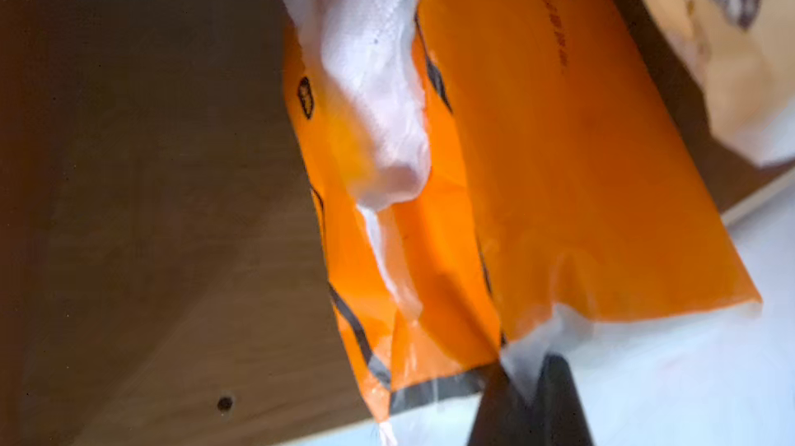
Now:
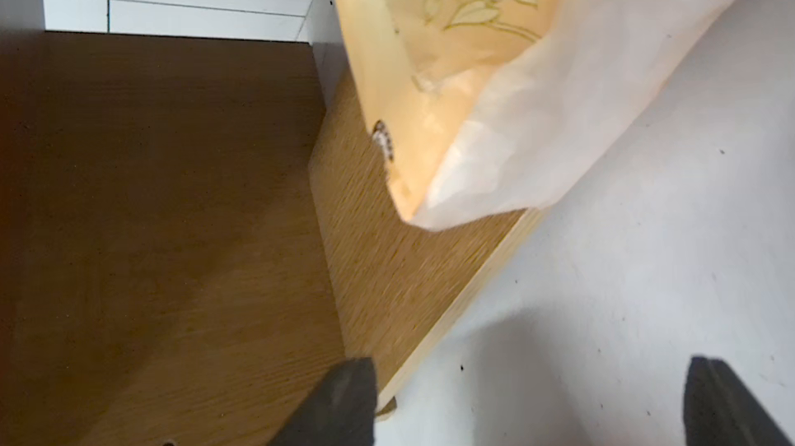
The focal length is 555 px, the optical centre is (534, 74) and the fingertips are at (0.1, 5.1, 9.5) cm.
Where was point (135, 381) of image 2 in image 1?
[189, 316]
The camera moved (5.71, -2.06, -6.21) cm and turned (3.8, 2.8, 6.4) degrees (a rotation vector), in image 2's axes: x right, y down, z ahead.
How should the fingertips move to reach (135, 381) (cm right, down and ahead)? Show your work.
Same point in image 1: (189, 316)
Lens distortion: small
With the camera's turn undone = (189, 316) rotated by (-3.8, -2.8, -6.4) degrees = (171, 411)
Shift in x = 171 − 135 = 36 px
Pixels from centre = 171 − 534 = -363 px
Depth = (focal length × move right − pixels from centre × move ahead) ÷ shift = (555 × 5.71 − (-363) × (-6.21)) ÷ 36 = (3169.05 − 2254.23) ÷ 36 = 914.82 ÷ 36 = 25.4 cm
Right of the camera ≈ -18.3 cm
Down from the camera ≈ 13.2 cm
From the fingertips = (right, down, depth) − fingertips = (-18.3, 13.2, 25.4) − (0.1, 5.1, 9.5) = (-18.4, 8.1, 15.9) cm
Would closing now pinch that exact spot? no
